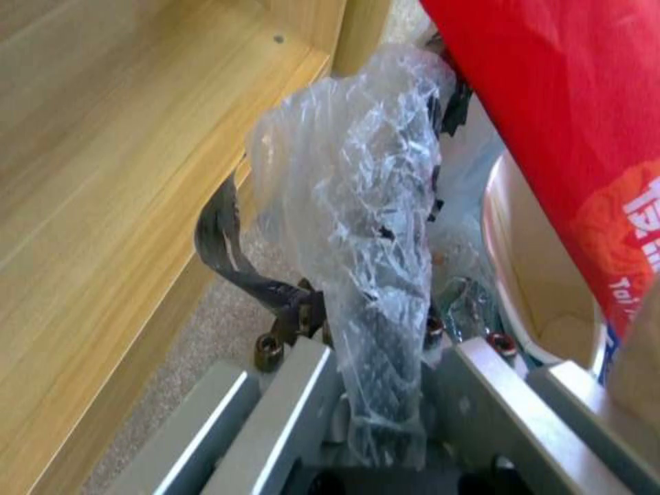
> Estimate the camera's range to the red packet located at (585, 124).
around 11.0 cm
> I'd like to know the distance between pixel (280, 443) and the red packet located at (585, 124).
around 12.1 cm
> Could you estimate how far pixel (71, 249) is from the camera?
around 29.9 cm
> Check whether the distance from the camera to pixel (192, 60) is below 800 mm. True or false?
true
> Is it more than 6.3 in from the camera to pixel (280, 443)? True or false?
false
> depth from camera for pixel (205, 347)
around 38.3 cm
